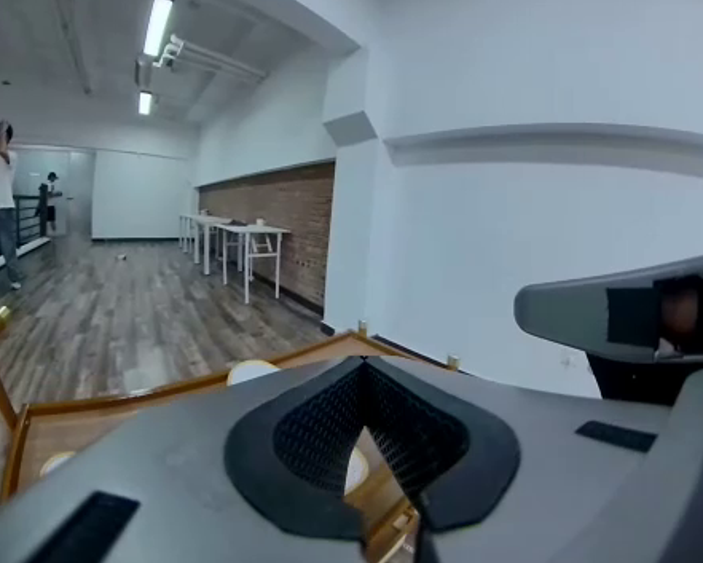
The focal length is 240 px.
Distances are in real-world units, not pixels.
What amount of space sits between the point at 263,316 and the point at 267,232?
0.86m

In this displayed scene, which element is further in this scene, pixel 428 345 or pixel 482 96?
pixel 428 345

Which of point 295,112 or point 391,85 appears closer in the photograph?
point 391,85

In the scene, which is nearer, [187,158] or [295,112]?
[295,112]

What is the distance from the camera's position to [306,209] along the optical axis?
2.28 meters

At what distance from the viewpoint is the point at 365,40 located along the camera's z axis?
113.2 centimetres

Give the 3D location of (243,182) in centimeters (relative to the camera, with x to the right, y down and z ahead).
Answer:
(-164.6, -144.0, 325.4)

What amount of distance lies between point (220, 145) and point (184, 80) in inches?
51.55

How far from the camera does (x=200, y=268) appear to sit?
3347 millimetres

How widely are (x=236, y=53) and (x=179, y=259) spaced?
3382 mm

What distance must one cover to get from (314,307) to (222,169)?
3.01m

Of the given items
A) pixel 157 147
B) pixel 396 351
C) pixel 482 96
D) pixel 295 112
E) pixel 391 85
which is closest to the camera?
pixel 396 351

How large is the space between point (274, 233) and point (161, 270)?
6.405 ft

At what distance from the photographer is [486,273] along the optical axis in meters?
1.24

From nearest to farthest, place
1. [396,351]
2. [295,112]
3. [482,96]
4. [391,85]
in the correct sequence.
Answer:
[396,351], [482,96], [391,85], [295,112]

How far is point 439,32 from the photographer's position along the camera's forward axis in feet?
3.11

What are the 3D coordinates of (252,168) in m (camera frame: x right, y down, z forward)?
(-1.280, -1.410, 2.741)

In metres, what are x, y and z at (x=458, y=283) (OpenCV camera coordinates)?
(0.628, 0.021, 1.362)

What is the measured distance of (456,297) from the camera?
1.38 metres

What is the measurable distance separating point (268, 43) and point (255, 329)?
325.3cm

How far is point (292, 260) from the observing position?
99.58 inches

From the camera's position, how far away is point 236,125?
3.06 meters

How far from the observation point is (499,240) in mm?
1160
